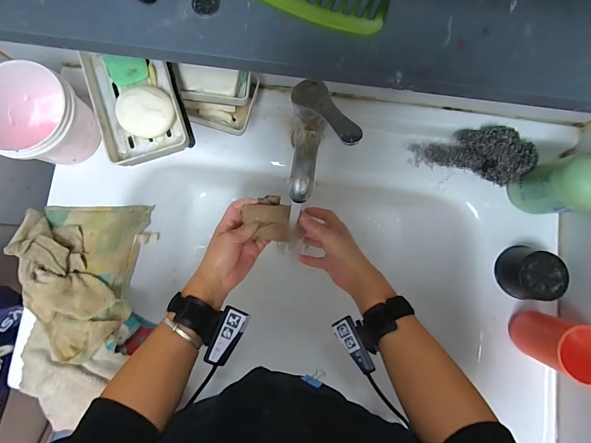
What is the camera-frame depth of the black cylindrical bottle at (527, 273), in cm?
48.9
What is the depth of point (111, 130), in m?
0.322
